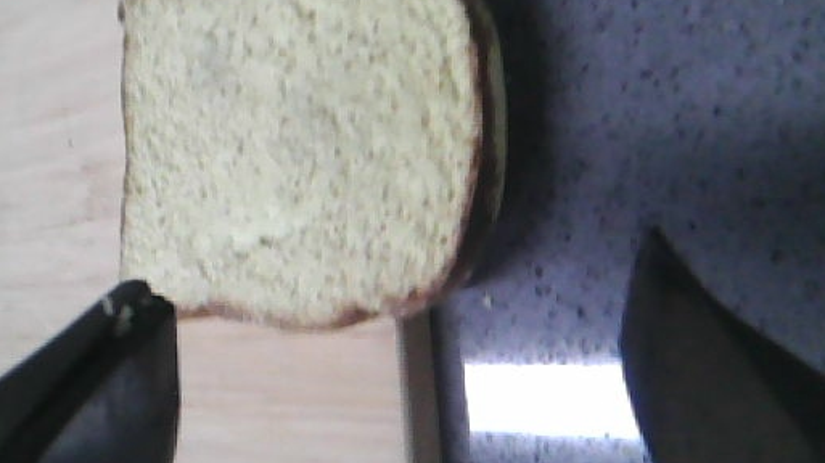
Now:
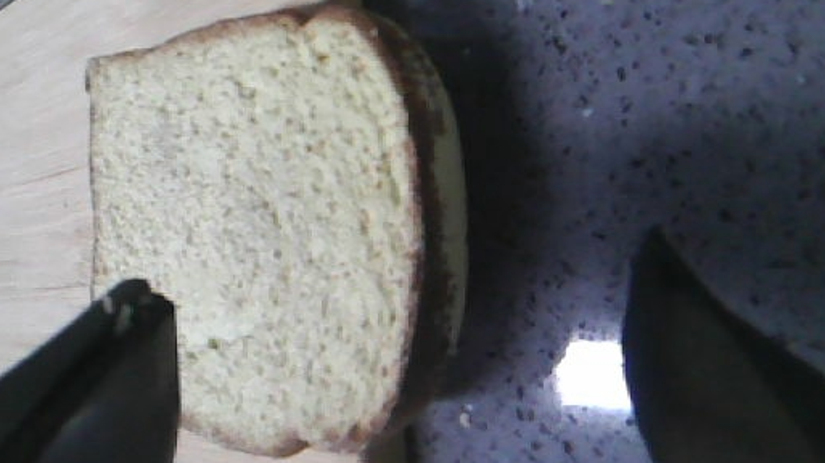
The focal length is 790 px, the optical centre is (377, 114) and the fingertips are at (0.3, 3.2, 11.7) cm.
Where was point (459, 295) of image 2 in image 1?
[501, 179]
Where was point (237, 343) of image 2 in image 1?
[293, 235]
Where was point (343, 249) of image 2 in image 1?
[404, 141]
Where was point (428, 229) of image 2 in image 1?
[485, 119]
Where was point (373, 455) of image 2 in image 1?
[410, 333]
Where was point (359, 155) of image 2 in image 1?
[422, 60]
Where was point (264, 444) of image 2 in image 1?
[320, 319]
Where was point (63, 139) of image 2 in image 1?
[68, 79]
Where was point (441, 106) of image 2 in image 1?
[489, 23]
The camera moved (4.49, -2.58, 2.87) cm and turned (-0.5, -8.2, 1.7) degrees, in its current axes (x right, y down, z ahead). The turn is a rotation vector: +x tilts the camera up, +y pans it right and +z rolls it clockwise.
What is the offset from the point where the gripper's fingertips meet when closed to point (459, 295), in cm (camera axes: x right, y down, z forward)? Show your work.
In image 1: (501, 179)
Lens distortion: small
Corrected for the turn = (501, 179) rotated by (0.5, 8.2, -1.7) degrees = (622, 169)
Disparity in x = 622 - 459 = 163 px
Pixels from centre = 622 - 377 = 245 px
Depth = (focal length * move right - pixels from centre * move ahead) / disparity = (790 * 4.49 - 245 * 2.87) / 163 = (3547.1 - 703.15) / 163 = 2843.95 / 163 = 17.4 cm
Right of the camera = (x - centre x) * depth / focal length = (459 - 377) * 17.4 / 790 = 1.8 cm
Down from the camera = (y - centre y) * depth / focal length = (295 - 114) * 17.4 / 790 = 4.0 cm
From the fingertips = (right, down, depth) - fingertips = (1.8, 4.0, 17.4) - (0.3, 3.2, 11.7) = (1.5, 0.8, 5.7) cm
Between the fingers? no
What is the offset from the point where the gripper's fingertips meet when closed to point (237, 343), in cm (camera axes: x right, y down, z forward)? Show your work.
In image 1: (293, 235)
Lens distortion: small
Corrected for the turn = (293, 235) rotated by (0.5, 8.2, -1.7) degrees = (410, 228)
Disparity in x = 410 - 237 = 173 px
Pixels from centre = 410 - 377 = 33 px
Depth = (focal length * move right - pixels from centre * move ahead) / disparity = (790 * 4.49 - 33 * 2.87) / 173 = (3547.1 - 94.71) / 173 = 3452.39 / 173 = 20.0 cm
Right of the camera = (x - centre x) * depth / focal length = (237 - 377) * 20.0 / 790 = -3.5 cm
Down from the camera = (y - centre y) * depth / focal length = (343 - 114) * 20.0 / 790 = 5.8 cm
From the fingertips = (right, down, depth) - fingertips = (-3.5, 5.8, 20.0) - (0.3, 3.2, 11.7) = (-3.8, 2.6, 8.3) cm
Between the fingers? no
